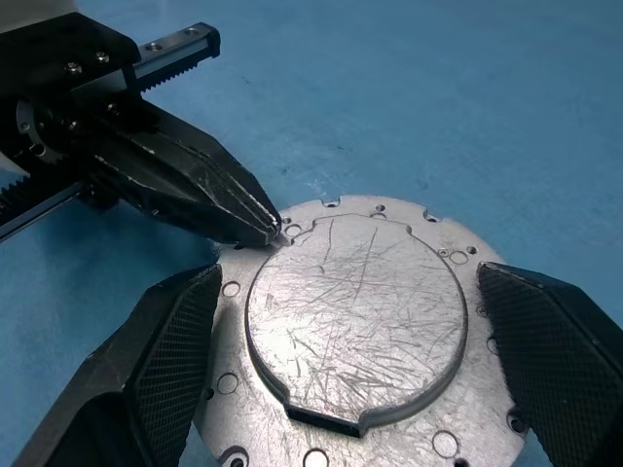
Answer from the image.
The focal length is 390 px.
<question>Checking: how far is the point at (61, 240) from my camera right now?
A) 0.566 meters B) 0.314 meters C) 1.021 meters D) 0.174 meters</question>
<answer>D</answer>
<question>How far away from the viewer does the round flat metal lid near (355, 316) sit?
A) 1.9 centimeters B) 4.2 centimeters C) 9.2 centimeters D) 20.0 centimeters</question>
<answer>C</answer>
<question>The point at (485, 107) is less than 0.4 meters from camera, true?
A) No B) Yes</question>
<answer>B</answer>
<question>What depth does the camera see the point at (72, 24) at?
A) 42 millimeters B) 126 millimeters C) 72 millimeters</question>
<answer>B</answer>
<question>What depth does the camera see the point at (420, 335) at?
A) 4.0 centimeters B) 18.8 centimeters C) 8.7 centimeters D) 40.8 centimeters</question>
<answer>C</answer>
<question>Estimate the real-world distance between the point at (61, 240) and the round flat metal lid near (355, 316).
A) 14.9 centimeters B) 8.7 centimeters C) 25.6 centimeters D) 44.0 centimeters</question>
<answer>A</answer>
